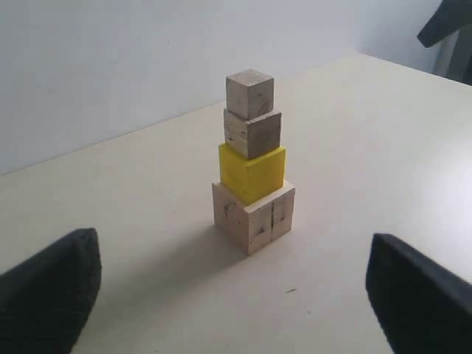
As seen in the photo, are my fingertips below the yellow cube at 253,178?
yes
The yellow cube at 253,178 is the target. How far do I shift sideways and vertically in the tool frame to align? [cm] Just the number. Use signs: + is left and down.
-2.1, 9.8
